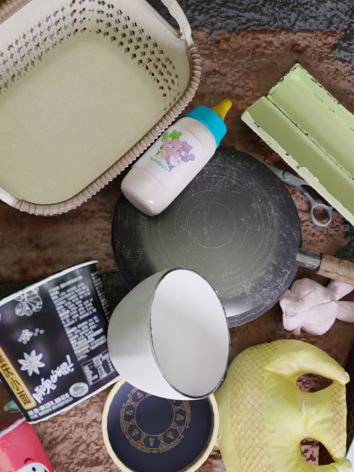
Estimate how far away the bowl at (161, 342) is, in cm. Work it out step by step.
Endpoints: (171, 269), (172, 399)
True size: about 11.7 cm
Size in the image = sqrt((172 - 171)^2 + (399 - 269)^2) = 130 px
Focal length: about 600 px
Distance = focal length * true size / size in the image = 600 * 11.7 / 130 = 54.0 cm
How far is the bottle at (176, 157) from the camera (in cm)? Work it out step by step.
Endpoints: (229, 99), (133, 205)
True size: about 14.0 cm
Size in the image = sqrt((229 - 133)^2 + (205 - 99)^2) = 143 px
Distance = focal length * true size / size in the image = 600 * 14.0 / 143 = 58.7 cm
